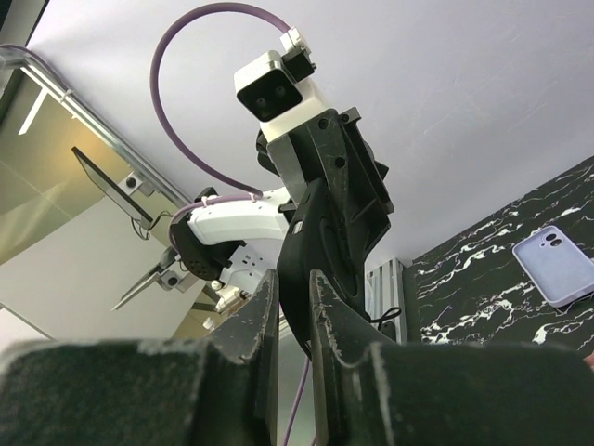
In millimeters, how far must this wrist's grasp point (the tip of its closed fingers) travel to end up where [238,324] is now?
64

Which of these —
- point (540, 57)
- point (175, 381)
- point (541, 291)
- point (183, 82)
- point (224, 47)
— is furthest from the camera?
point (183, 82)

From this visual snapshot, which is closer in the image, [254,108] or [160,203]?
[254,108]

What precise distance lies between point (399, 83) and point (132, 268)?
229.8 centimetres

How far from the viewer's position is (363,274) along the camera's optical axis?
0.237m

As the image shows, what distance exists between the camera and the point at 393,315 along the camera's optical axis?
2.206 feet

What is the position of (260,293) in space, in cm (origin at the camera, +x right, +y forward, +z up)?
(-1.2, 11.2, -2.0)

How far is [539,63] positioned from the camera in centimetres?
62.7

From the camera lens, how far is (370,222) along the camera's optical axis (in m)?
0.273

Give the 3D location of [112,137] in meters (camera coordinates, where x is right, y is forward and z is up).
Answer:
(-0.445, 0.855, 0.211)

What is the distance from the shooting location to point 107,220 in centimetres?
254.5

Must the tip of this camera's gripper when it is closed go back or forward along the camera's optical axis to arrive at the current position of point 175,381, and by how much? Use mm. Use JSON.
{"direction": "back", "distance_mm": 116}

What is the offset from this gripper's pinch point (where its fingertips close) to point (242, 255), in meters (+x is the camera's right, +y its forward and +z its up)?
(-0.092, 0.439, -0.027)

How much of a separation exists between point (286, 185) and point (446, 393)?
24.9cm

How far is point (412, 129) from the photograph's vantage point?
72.6 centimetres

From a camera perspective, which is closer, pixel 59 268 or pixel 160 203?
pixel 160 203

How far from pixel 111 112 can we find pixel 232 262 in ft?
1.735

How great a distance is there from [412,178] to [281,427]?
22.87 inches

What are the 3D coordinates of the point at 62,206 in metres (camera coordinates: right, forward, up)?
(-1.542, 2.333, 0.131)

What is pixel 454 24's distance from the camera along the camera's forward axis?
24.51 inches

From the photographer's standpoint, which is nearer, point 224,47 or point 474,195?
point 224,47

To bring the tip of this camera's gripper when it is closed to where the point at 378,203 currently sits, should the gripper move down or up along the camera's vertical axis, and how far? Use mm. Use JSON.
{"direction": "up", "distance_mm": 37}

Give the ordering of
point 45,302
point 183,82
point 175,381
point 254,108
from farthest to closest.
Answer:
point 45,302 → point 183,82 → point 254,108 → point 175,381

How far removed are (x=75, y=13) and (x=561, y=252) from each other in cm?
99.7

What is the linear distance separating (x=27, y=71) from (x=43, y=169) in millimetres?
1653

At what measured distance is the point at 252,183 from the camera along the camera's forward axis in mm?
855

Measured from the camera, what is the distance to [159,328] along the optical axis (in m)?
2.395
